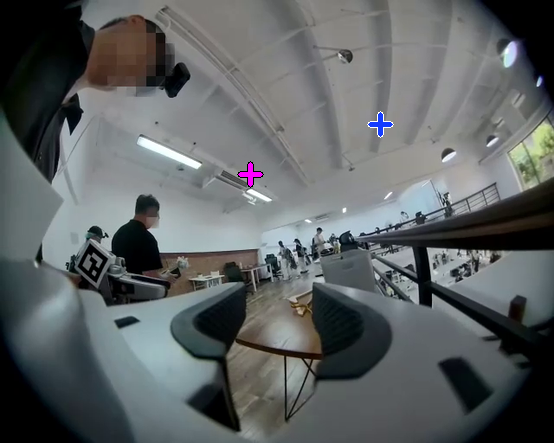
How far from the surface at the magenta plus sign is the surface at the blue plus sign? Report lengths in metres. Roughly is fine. approx 4.0 m
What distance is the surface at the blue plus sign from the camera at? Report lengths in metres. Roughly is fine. The surface at the blue plus sign sits about 2.5 m away.
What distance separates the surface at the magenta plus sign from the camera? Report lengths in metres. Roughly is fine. 3.7 m, roughly.
